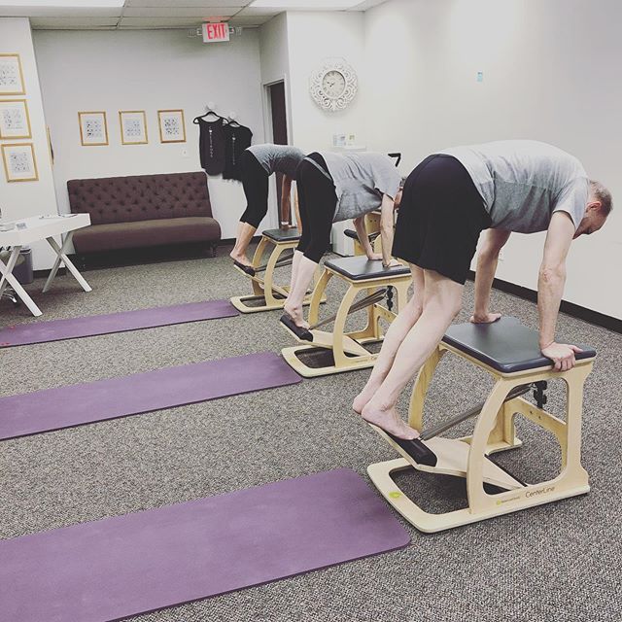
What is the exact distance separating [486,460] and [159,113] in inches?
238

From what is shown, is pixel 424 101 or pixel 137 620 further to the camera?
pixel 424 101

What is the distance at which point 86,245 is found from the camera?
6.55 meters

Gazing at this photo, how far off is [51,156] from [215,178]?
179 cm

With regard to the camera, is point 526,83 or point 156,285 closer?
point 526,83

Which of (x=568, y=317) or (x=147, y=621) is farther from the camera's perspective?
(x=568, y=317)

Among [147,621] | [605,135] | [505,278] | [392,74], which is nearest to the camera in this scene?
[147,621]

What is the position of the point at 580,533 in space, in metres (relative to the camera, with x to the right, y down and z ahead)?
(0.87, 0.72, 2.08)

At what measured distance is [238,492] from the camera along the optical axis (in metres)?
2.40

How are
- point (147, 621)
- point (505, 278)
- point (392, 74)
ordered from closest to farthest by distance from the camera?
1. point (147, 621)
2. point (505, 278)
3. point (392, 74)

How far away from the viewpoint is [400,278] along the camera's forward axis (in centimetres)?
344

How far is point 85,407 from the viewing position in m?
3.21

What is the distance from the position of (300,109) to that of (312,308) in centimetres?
345

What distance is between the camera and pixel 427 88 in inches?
228

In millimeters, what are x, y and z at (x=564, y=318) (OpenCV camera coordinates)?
(1702, 49, 4340)

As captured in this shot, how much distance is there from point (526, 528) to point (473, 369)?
141 centimetres

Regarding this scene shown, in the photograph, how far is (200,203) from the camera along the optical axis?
7477 millimetres

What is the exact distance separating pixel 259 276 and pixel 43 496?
145 inches

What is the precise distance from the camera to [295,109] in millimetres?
6652

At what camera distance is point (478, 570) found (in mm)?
1930

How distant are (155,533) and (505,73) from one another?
13.5ft

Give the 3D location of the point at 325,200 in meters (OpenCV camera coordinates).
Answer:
(0.08, -0.60, 3.53)

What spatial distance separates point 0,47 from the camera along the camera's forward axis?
6.12 meters
